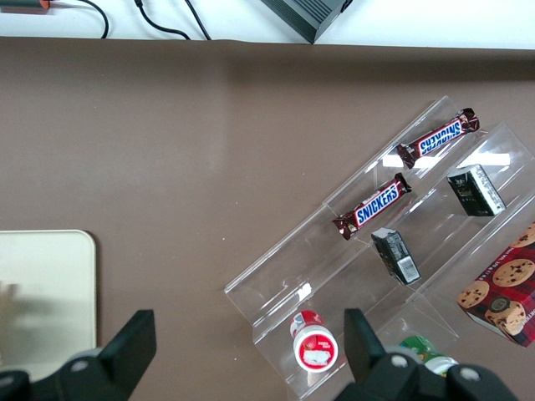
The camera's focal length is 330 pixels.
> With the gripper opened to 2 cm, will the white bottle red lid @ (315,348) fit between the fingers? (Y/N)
N
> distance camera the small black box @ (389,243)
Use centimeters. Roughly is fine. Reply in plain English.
The range from the camera to the small black box @ (389,243) is 44 cm.
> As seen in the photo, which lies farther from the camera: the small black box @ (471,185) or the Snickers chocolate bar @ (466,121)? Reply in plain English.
Of the two, the small black box @ (471,185) and the Snickers chocolate bar @ (466,121), the farther is the Snickers chocolate bar.
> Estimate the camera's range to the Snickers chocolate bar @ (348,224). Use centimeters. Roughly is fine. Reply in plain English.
Along the camera's viewing axis, the Snickers chocolate bar @ (348,224) is 52 cm out.
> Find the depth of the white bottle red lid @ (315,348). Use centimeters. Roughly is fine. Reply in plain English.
From the lens, the white bottle red lid @ (315,348) is about 39 cm away.
